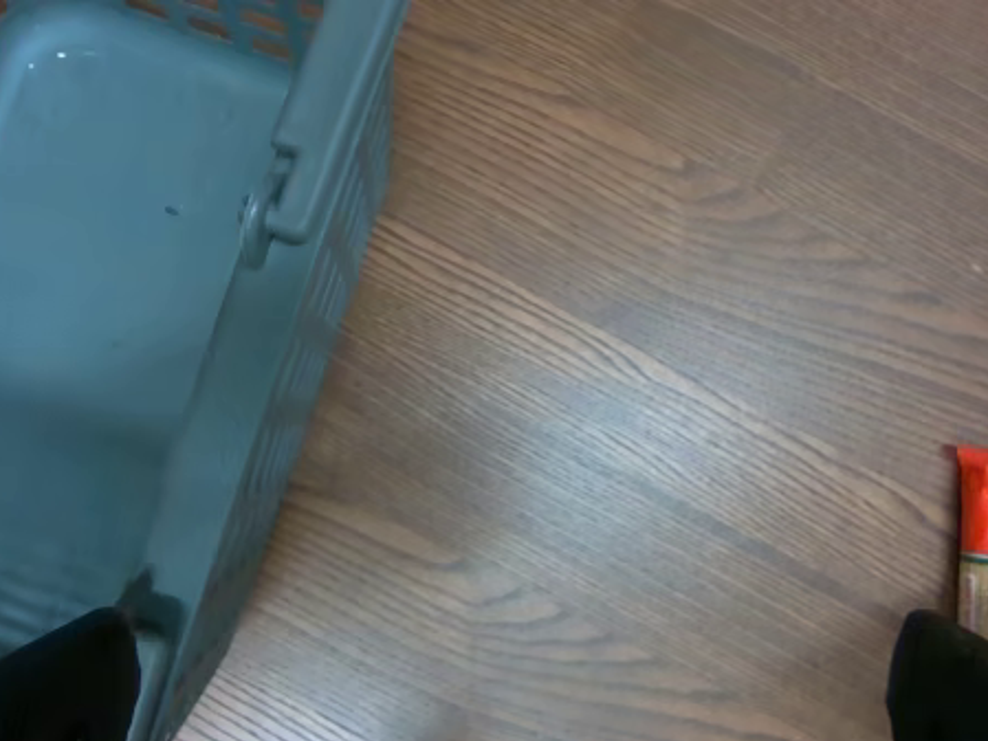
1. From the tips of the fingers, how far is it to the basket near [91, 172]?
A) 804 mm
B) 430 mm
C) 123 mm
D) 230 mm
B)
